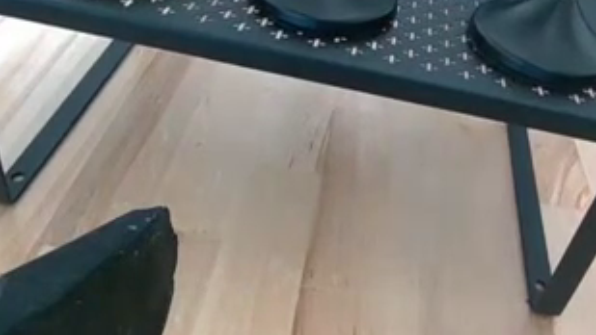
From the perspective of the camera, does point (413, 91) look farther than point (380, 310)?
No

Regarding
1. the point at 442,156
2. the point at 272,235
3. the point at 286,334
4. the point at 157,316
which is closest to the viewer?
the point at 157,316

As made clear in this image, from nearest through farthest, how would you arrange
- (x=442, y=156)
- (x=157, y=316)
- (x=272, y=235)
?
(x=157, y=316) → (x=272, y=235) → (x=442, y=156)

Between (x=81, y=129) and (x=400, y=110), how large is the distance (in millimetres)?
220

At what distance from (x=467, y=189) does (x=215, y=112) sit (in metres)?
0.178

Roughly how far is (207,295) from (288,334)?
1.80 inches

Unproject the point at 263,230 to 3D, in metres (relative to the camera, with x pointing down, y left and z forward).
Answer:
(0.035, 0.019, 0.363)

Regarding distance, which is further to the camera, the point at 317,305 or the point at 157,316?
the point at 317,305

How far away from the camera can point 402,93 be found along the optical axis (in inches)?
10.06

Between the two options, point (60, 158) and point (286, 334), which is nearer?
point (286, 334)

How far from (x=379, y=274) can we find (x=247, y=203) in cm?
8.8

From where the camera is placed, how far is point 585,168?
0.442m

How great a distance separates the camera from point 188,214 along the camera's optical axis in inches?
14.35

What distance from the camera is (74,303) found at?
7.7 cm

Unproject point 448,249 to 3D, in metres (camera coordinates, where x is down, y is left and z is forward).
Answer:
(0.048, -0.090, 0.369)

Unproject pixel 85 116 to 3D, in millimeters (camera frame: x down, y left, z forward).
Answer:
(-33, 135, 412)

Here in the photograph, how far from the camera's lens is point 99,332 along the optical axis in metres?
0.083

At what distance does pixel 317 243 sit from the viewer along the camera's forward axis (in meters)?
0.360

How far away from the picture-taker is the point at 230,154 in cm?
40.3

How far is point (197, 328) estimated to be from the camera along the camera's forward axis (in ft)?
1.027

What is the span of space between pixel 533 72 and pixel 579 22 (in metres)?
0.039

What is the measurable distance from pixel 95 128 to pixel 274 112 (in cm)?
11.8

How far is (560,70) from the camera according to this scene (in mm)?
254
